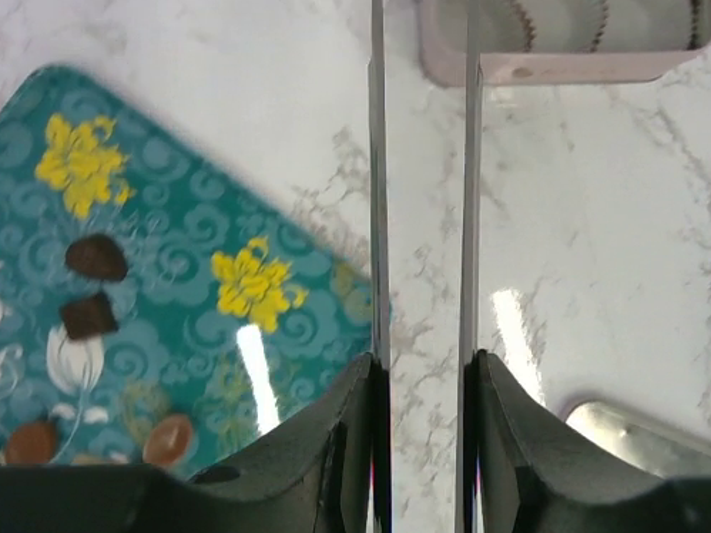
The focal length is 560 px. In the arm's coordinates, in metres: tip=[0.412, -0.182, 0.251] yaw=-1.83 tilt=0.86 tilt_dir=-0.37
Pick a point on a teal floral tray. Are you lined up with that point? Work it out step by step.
Teal floral tray: pixel (238, 317)
Spot straight below the gripper: (386, 313)
Offset right in the image ≈ -0.097 m
Offset up in the image ≈ -0.001 m
Image right, in the arm's axes = (cos(yaw), sin(yaw)) = (cos(-1.83), sin(-1.83)) = (-0.256, -0.967)
Image up, in the arm's axes = (-sin(yaw), cos(yaw)) = (0.967, -0.256)
Move = offset right × image right + offset up × image up = -0.097 × (-0.256, -0.967) + (-0.001) × (0.967, -0.256) = (0.024, 0.094) m
Target = tip + move = (0.412, -0.182) + (0.024, 0.094) = (0.436, -0.088) m
Length of the move = √(0.024² + 0.094²) = 0.097 m
Lined up (within 0.02 m)? 0.097 ≥ 0.02, so no
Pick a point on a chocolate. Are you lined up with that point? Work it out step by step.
Chocolate: pixel (89, 317)
Spot straight below the gripper: (386, 313)
Offset right in the image ≈ -0.184 m
Offset up in the image ≈ 0.002 m
Image right, in the arm's axes = (cos(yaw), sin(yaw)) = (cos(-1.83), sin(-1.83)) = (-0.256, -0.967)
Image up, in the arm's axes = (-sin(yaw), cos(yaw)) = (0.967, -0.256)
Move = offset right × image right + offset up × image up = -0.184 × (-0.256, -0.967) + 0.002 × (0.967, -0.256) = (0.049, 0.177) m
Target = tip + move = (0.412, -0.182) + (0.049, 0.177) = (0.461, -0.005) m
Length of the move = √(0.049² + 0.177²) = 0.184 m
Lined up (within 0.02 m)? 0.184 ≥ 0.02, so no
